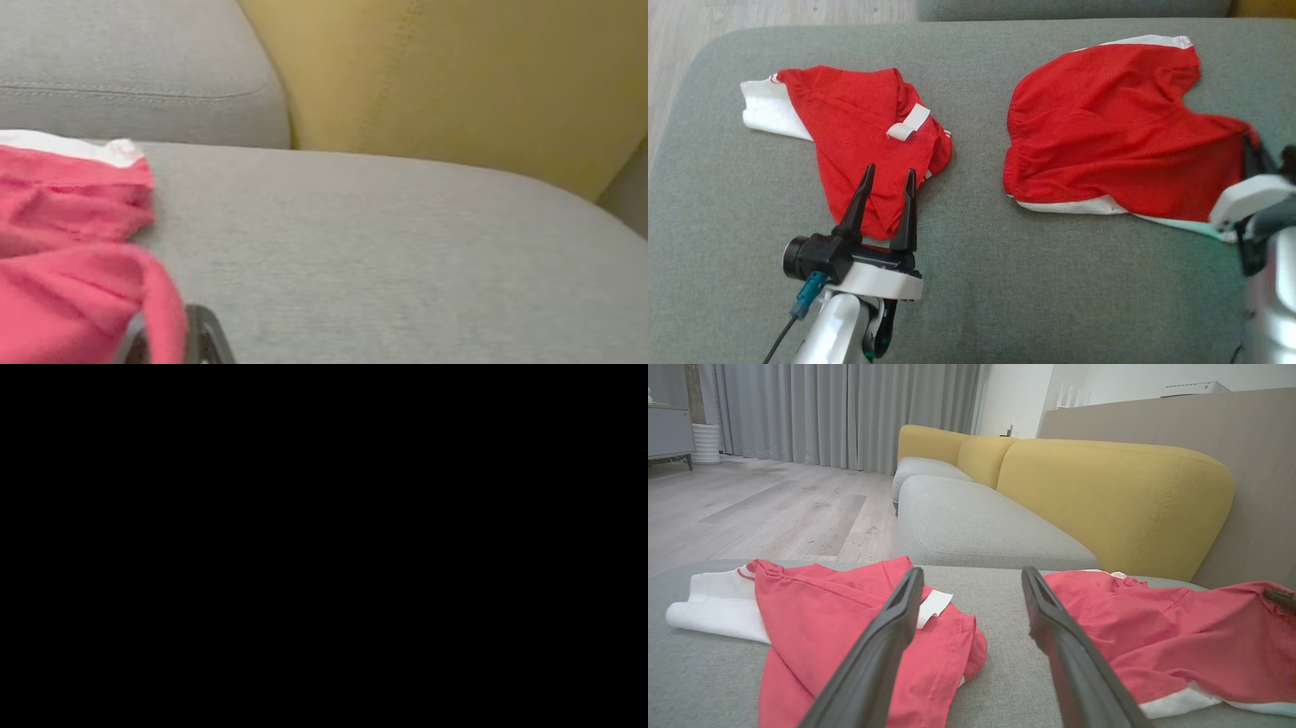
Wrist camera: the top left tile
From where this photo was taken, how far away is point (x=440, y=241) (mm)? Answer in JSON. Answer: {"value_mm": 331}
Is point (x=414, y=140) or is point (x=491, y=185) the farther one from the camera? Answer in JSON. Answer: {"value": "point (x=414, y=140)"}
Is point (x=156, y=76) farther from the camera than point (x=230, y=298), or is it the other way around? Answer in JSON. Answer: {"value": "point (x=156, y=76)"}
